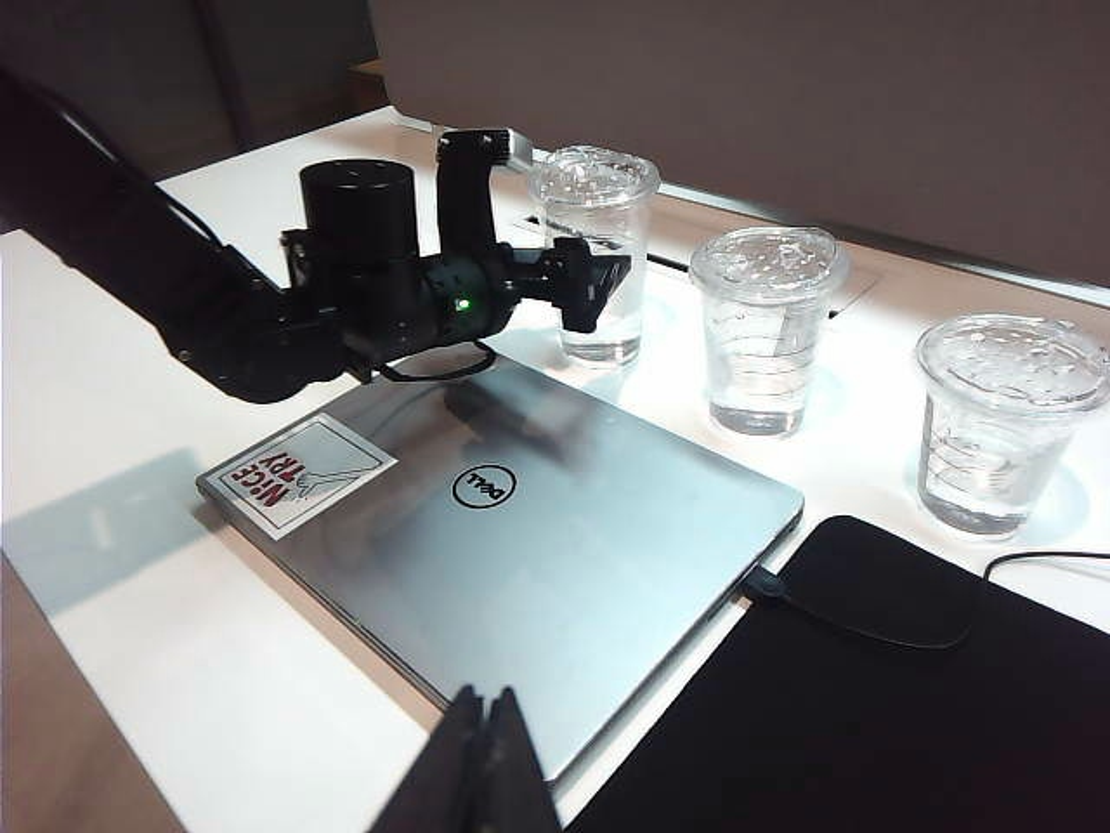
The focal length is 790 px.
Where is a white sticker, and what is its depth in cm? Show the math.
Location: (299, 474)
Endpoints: (235, 511), (361, 435)
Size in the image = √((361 - 235)² + (511 - 435)²) = 147 px
Real size ≈ 9.5 cm
Depth = focal length · real size / size in the image = 790 · 9.5 / 147 = 51.1 cm
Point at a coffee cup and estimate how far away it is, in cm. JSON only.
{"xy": [599, 205], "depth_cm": 54.5}
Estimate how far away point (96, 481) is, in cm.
56.1
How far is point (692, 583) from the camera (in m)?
0.425
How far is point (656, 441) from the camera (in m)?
0.521
